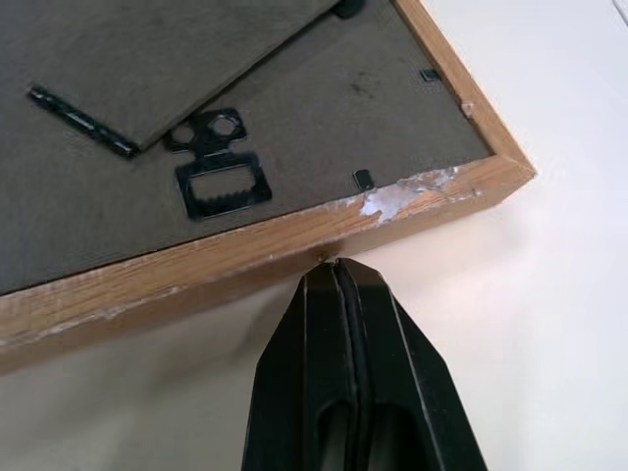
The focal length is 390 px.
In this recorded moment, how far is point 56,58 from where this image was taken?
0.101 metres

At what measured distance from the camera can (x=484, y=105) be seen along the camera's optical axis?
0.120m

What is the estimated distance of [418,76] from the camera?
0.412ft

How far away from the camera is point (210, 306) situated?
0.334ft

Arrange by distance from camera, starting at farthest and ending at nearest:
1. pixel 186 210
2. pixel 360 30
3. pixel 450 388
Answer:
pixel 360 30 > pixel 186 210 > pixel 450 388

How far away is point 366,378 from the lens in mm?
61

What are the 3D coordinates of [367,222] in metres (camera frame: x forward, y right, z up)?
(0.091, 0.014, 0.003)

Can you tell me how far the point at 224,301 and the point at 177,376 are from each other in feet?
0.070

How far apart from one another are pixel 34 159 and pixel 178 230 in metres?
0.039

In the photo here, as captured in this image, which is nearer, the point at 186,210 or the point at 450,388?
the point at 450,388

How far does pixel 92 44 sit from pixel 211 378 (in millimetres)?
95

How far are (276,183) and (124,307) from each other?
1.75 inches

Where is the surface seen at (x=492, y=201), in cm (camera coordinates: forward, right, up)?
(11.2, 5.3, 1.0)

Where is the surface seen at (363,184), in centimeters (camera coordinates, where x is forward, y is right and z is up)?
(10.0, 1.4, 1.3)

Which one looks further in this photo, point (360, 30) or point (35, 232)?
point (360, 30)

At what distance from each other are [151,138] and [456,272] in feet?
0.311

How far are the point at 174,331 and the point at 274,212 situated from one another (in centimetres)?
4.1

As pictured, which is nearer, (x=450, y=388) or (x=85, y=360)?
(x=450, y=388)

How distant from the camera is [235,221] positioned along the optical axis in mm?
90

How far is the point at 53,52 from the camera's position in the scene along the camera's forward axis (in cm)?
10.2

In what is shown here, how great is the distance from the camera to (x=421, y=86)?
124 millimetres

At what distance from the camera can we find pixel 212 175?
0.308 feet

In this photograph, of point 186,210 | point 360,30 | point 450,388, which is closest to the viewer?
point 450,388
